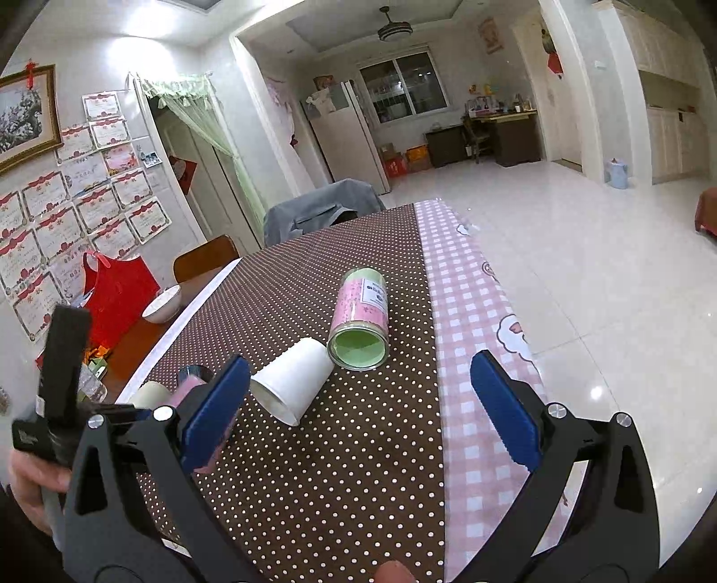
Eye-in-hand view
Which is nearer in depth, the pink checked strip located at (470,314) or the spot at (377,76)? Return JSON.
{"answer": "pink checked strip located at (470,314)"}

Find the real distance, not the image one, between the pink checked strip located at (470,314) and the spot at (578,199). I need it in meters. Round it. Return JSON.
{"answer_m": 2.5}

Tell me how far into the scene the spot at (340,84) sits, measured from the camera. I need it in meters. Round it. Return JSON.
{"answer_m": 3.1}

how far is the spot at (244,69) from the spot at (489,80) in real life
I need it in meters. Round it. Return JSON.
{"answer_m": 4.0}

Depth of the spot at (409,192) from the viewer in meters? Round it. Return JSON.
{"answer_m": 3.5}

Give the depth of the spot at (489,80) relative to the camera. I need it in meters. Round it. Return JSON.
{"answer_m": 3.5}

